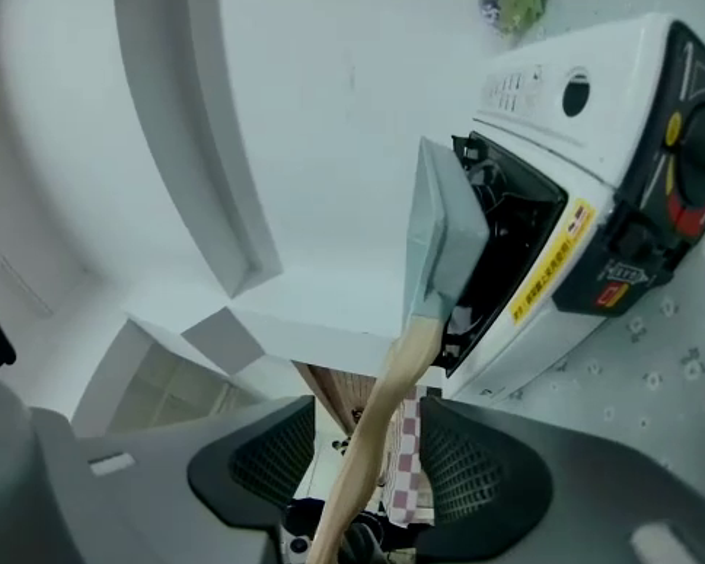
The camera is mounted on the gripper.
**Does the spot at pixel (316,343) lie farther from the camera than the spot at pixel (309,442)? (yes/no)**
yes

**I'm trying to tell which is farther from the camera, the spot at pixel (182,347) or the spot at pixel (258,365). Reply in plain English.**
I think the spot at pixel (258,365).

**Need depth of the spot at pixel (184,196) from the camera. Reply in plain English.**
Somewhere near 51 cm.

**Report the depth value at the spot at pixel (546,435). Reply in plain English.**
Estimated at 4 cm.

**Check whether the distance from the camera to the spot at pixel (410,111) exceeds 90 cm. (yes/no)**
no

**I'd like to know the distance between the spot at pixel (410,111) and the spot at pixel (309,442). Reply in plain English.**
That's roughly 51 cm.

